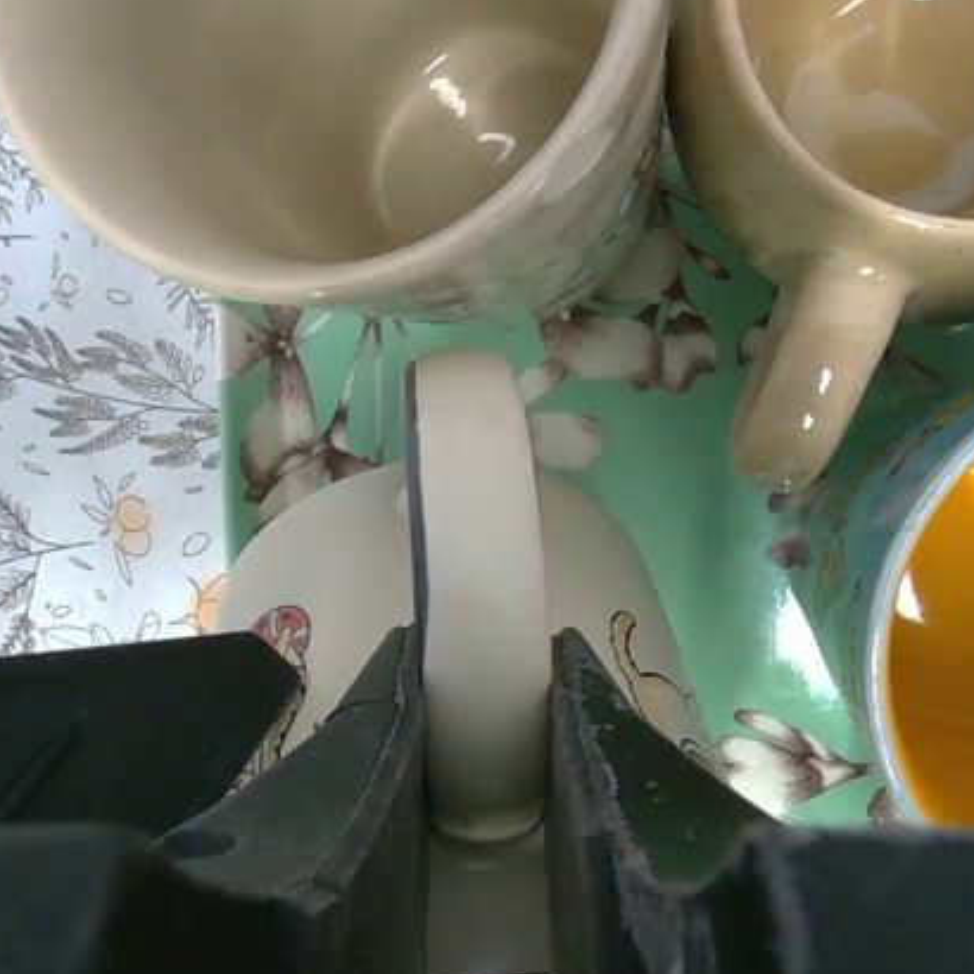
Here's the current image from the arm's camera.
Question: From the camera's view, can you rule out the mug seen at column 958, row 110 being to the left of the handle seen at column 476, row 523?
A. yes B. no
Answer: A

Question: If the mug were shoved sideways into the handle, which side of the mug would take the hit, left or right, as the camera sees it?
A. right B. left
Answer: B

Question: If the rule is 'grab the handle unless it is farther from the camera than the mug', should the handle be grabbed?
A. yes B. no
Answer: A

